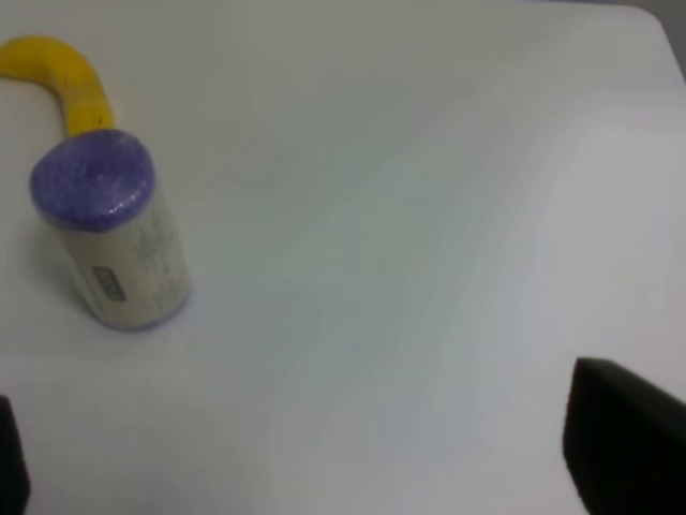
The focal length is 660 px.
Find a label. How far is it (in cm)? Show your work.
Location: (132, 278)
Endpoints: (76, 284), (180, 248)
Size in the image = √((180 − 76)² + (284 − 248)²) = 110 px
Physical size ≈ 6.1 cm
Depth = focal length × physical size / size in the image = 660 × 6.1 / 110 = 36.6 cm
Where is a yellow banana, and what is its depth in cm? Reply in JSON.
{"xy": [46, 61], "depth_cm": 53.5}
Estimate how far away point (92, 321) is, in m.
0.421
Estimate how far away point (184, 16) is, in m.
0.608
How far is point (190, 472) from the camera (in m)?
0.370
